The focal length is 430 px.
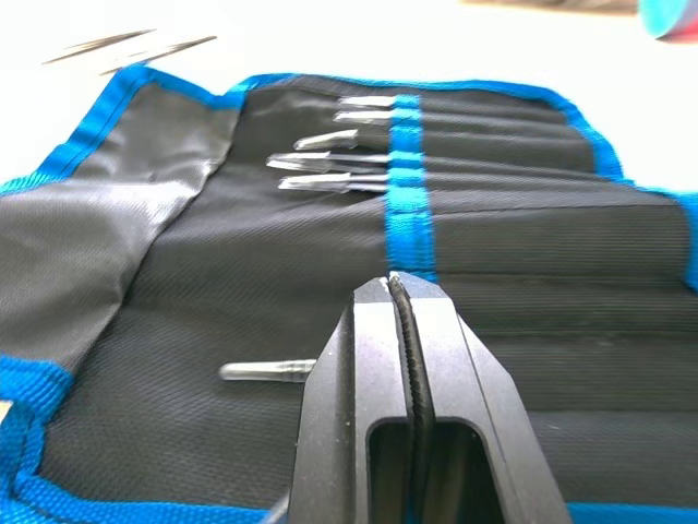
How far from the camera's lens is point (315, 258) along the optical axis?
0.406 ft

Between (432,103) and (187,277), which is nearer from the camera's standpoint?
(187,277)

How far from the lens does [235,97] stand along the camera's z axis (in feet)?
0.673

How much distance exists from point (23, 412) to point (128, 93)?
0.534ft

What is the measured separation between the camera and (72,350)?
10.7 centimetres

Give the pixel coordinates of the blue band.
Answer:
(406, 209)

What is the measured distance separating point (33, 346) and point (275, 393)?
6.3 cm

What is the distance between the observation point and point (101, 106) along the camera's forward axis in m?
0.197

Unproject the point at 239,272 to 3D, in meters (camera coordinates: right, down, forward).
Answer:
(-0.031, 0.003, 0.122)

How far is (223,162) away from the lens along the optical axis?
6.93 inches

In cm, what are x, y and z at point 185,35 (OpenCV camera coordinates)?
(-13.0, -18.1, 34.3)

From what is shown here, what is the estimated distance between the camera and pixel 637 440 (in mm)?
93

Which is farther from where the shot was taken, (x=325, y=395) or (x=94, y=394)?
(x=94, y=394)

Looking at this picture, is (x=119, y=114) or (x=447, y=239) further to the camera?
(x=119, y=114)

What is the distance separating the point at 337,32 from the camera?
32.6 centimetres

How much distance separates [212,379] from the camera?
0.106 m

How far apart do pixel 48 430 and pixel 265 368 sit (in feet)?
0.162

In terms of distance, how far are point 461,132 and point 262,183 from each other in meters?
0.086
